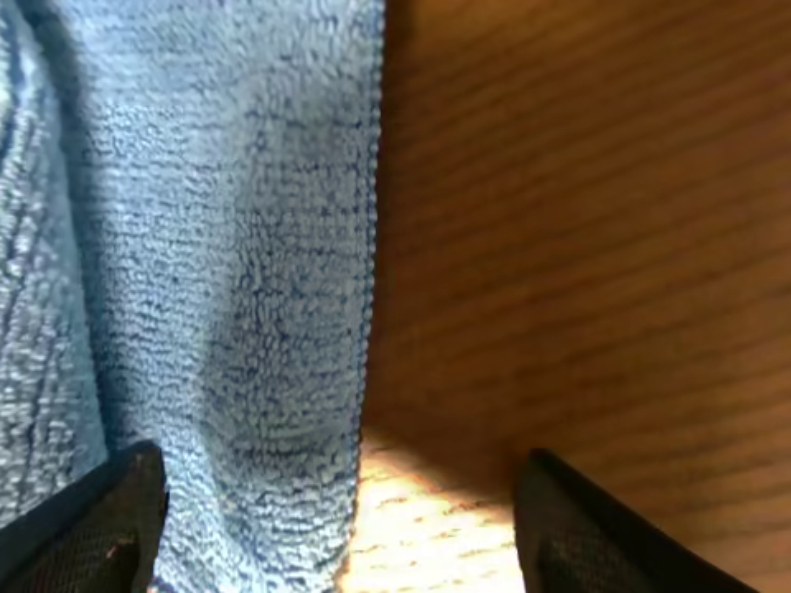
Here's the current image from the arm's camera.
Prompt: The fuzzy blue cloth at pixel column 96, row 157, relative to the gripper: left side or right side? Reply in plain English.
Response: Left, judging by the image.

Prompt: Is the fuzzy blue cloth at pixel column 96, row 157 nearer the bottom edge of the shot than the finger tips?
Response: No.

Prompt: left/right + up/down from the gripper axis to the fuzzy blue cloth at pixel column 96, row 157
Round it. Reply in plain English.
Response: You'd move 5 centimeters left and 5 centimeters up.

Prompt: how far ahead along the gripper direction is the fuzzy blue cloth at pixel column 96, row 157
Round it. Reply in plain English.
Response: Approximately 4 centimeters.

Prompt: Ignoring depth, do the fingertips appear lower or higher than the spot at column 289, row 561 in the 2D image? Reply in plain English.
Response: In the 2D image, the fingertips appear higher than the spot at column 289, row 561.

